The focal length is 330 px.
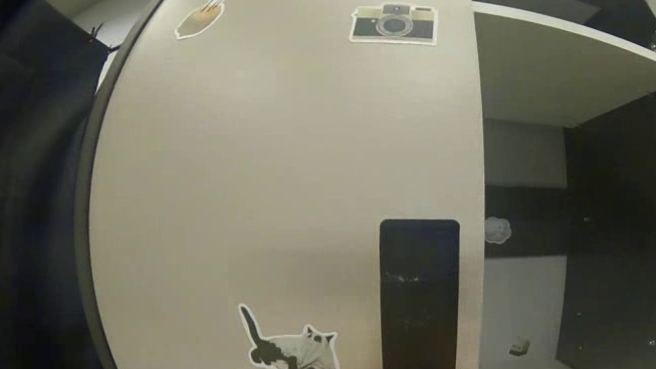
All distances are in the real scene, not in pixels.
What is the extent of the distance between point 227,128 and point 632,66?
0.350 metres

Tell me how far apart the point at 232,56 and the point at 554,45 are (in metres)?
0.257

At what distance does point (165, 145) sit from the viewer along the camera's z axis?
0.609ft

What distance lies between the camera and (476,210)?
0.147 m

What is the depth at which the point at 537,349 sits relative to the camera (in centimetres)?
38.2

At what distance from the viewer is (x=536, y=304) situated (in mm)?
397

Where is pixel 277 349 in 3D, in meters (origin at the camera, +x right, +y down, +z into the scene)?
(-0.034, 0.099, 0.155)

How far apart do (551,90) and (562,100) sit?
30mm

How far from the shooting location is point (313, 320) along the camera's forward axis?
0.154 meters

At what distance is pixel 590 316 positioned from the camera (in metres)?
0.302

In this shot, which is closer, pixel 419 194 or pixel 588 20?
pixel 419 194

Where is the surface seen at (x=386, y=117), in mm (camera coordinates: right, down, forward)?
(29, -41, 165)

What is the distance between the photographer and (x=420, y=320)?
0.370 feet

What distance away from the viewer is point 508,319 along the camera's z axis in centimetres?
40.4

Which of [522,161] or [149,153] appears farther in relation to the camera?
[522,161]

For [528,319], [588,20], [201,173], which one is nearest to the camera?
[201,173]

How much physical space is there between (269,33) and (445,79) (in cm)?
11.8

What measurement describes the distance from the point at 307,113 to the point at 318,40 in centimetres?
5.7

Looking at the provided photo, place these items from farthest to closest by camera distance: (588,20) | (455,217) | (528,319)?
1. (528,319)
2. (588,20)
3. (455,217)

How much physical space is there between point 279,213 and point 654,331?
391 mm

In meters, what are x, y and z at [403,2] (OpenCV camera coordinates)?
(0.039, -0.140, 0.181)

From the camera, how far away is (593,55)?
0.199 m
